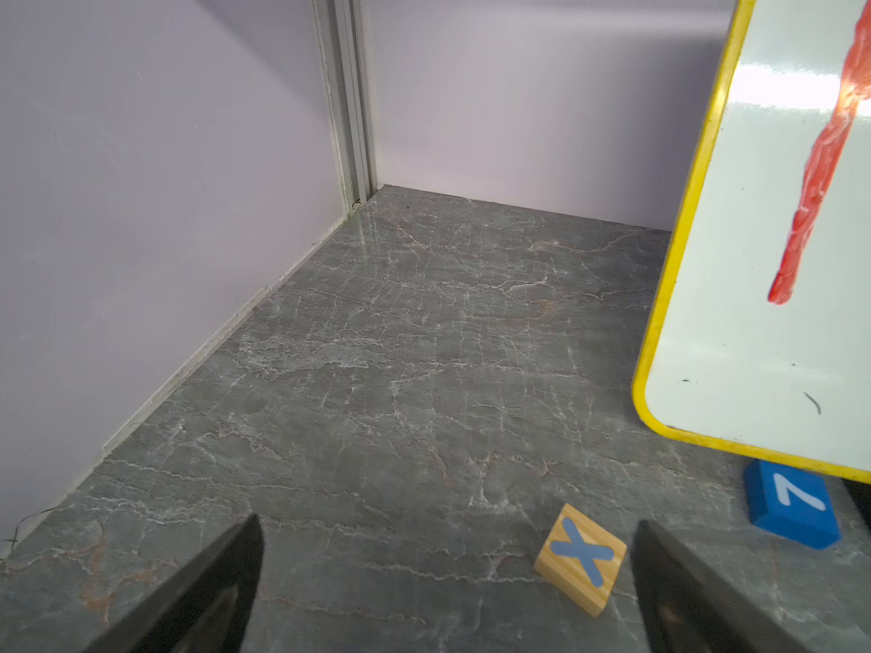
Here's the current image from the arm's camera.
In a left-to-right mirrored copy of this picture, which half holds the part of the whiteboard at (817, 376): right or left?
left
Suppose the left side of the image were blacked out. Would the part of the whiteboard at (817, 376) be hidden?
no
